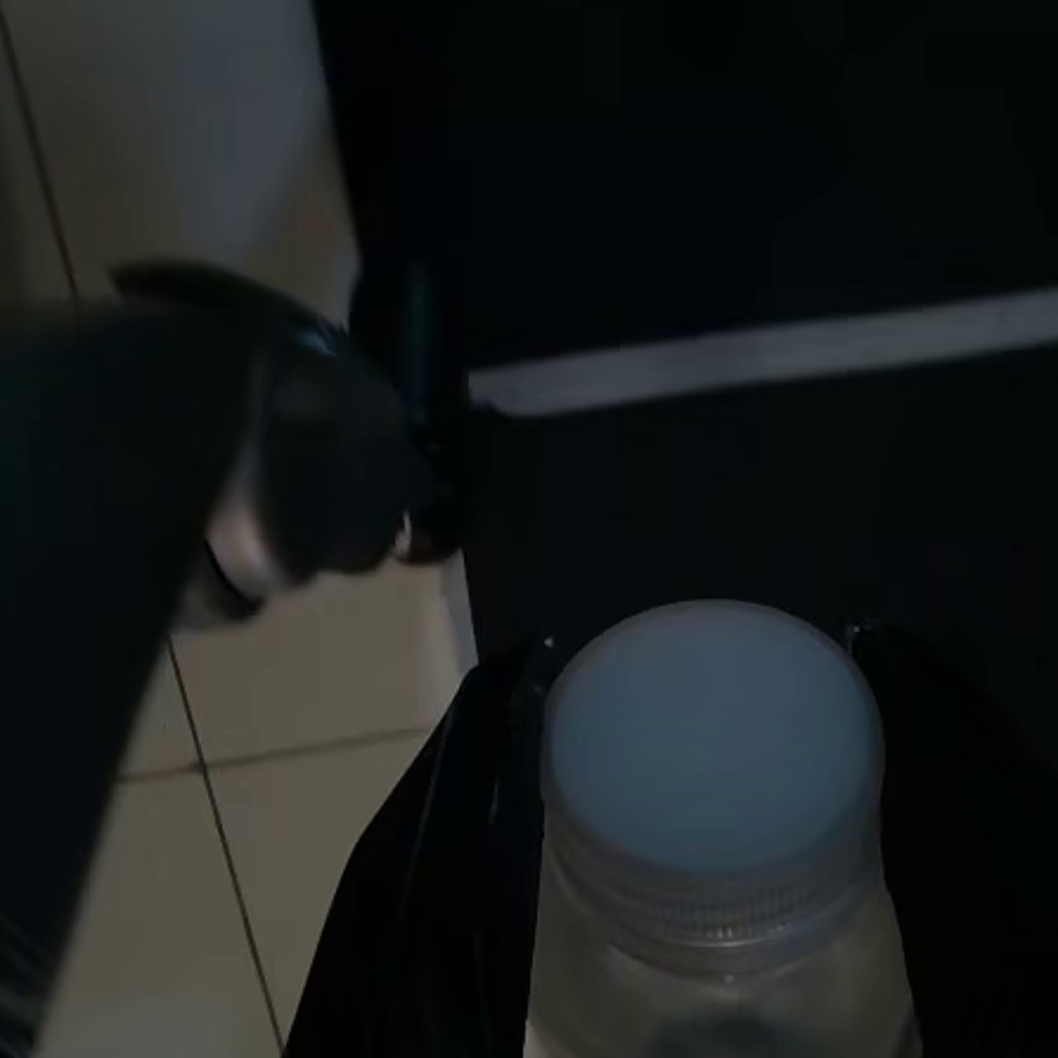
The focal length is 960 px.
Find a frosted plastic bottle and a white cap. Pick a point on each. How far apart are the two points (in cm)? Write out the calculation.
Frosted plastic bottle: at (718, 929), depth ≈ 8.3 cm
White cap: at (711, 727), depth ≈ 8.9 cm
Offset across the image ≈ 1.6 cm
Depth offset = 8.9 - 8.3 = 0.6 cm
Straight-line distance = √(offset across the image² + depth offset²) = √(1.6² + 0.6²) = 1.7 cm
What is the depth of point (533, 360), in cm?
57.1
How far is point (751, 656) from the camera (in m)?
0.095
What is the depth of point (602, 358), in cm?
57.1
